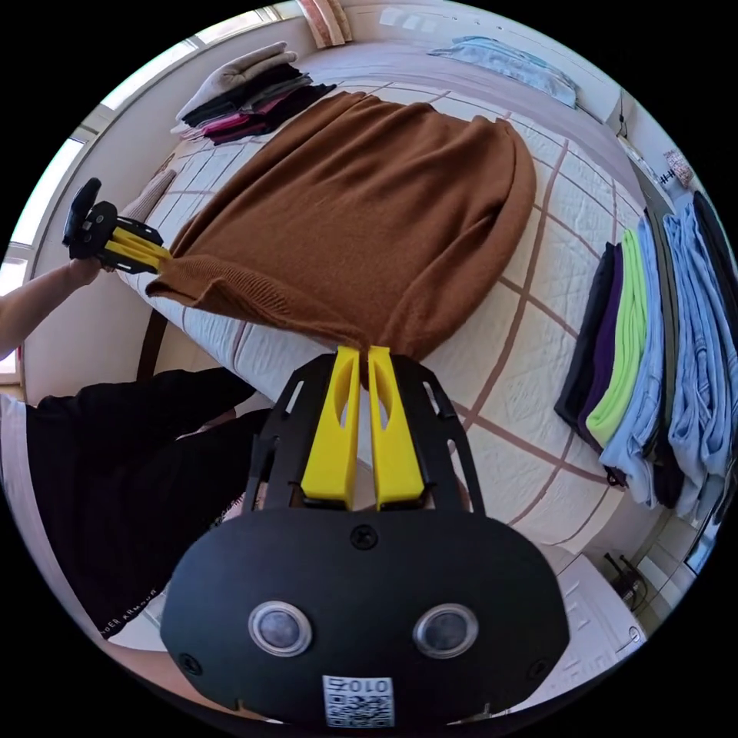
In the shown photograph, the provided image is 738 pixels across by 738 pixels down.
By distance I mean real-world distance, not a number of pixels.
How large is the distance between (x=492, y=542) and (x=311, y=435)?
0.219 ft

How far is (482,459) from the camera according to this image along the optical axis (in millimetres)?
243

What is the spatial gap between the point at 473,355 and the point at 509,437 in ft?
0.383

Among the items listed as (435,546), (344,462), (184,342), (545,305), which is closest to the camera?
(435,546)

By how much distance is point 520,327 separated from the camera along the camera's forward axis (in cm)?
23.4

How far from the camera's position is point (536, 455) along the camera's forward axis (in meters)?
0.230

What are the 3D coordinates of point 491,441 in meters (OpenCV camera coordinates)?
(0.157, 0.084, 0.241)

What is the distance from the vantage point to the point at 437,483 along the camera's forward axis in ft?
0.201

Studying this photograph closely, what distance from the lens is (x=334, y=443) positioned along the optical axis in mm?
72

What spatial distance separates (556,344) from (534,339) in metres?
0.042

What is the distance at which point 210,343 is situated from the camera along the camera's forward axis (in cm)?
31.9

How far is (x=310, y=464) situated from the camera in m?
0.066

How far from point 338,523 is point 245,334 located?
33.0cm

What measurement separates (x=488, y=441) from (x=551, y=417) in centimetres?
10.3

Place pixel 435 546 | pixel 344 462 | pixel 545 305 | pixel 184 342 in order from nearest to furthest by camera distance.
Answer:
pixel 435 546 → pixel 344 462 → pixel 545 305 → pixel 184 342

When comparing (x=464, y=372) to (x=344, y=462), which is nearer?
(x=344, y=462)

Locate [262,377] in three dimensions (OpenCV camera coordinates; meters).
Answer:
(-0.162, 0.002, 0.303)

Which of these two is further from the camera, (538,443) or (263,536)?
(538,443)

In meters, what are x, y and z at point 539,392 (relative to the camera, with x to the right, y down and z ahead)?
(0.225, 0.022, 0.231)

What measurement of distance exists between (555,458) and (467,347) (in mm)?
214

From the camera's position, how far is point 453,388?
24.7 centimetres

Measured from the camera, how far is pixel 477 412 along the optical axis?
0.798 feet
